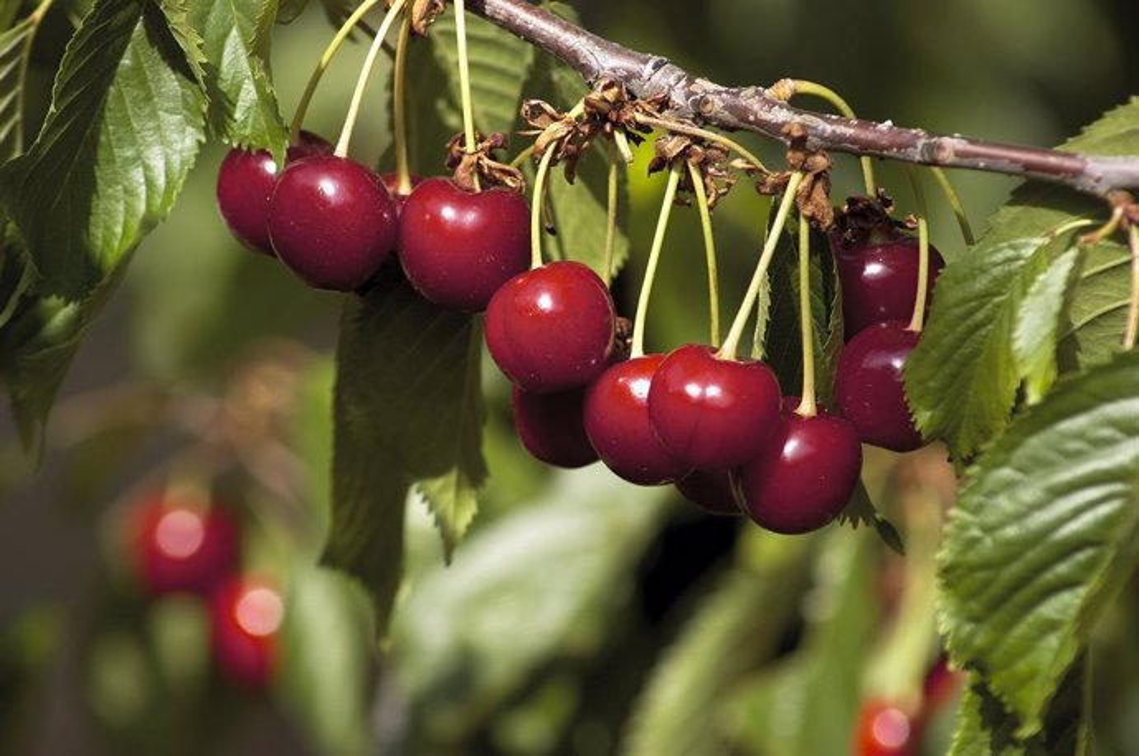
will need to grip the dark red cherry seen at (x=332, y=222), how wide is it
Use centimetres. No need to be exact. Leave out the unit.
2

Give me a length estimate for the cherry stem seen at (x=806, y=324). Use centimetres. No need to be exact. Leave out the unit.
3

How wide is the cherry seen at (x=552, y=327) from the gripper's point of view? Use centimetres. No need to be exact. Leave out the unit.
2

